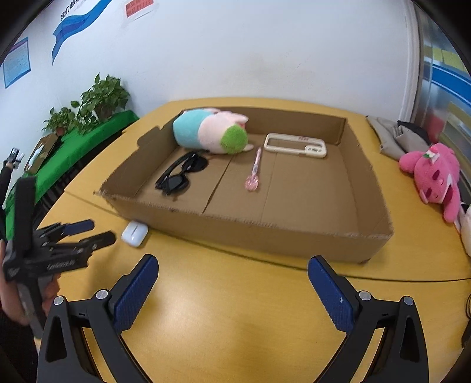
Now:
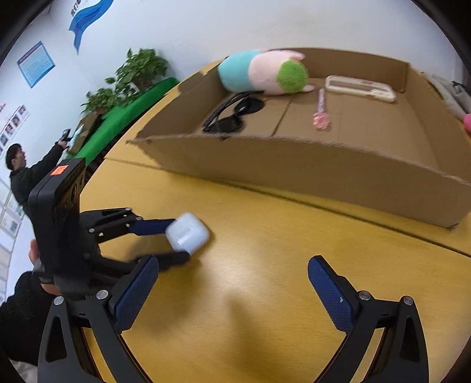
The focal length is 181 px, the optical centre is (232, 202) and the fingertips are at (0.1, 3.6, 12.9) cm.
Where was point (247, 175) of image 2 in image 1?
[189, 233]
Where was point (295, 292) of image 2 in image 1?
[237, 320]
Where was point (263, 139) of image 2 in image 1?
[200, 216]
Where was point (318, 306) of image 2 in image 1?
[260, 330]
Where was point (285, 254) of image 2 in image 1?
[221, 292]
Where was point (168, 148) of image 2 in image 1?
[128, 206]
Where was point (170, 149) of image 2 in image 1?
[129, 207]
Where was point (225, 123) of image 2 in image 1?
[174, 180]
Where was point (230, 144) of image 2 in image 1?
[177, 215]
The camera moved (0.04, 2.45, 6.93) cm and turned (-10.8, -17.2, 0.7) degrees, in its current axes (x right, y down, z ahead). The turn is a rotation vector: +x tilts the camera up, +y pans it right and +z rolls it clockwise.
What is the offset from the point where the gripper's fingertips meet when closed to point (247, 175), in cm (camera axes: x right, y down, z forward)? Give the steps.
In image 1: (189, 233)
Lens distortion: too large to triangulate
Estimated depth: about 19.7 cm
Right of the camera = (x - centre x) * depth / focal length = (247 - 232) * 19.7 / 181 = 1.6 cm
Down from the camera = (y - centre y) * depth / focal length = (175 - 202) * 19.7 / 181 = -2.9 cm
From the fingertips = (right, down, depth) - fingertips = (1.6, -2.9, 19.7) - (0.1, 3.6, 12.9) = (1.5, -6.5, 6.8) cm
If I closed now, would that point be between the fingertips? no
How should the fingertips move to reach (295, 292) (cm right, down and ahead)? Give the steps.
In image 1: (237, 320)
Lens distortion: too large to triangulate
Estimated depth: about 13.7 cm
Right of the camera: about 5.5 cm
Down from the camera: about 7.9 cm
From the fingertips = (right, down, depth) - fingertips = (5.5, 7.9, 13.7) - (0.1, 3.6, 12.9) = (5.4, 4.3, 0.8) cm
If I closed now, would that point be between the fingertips? no
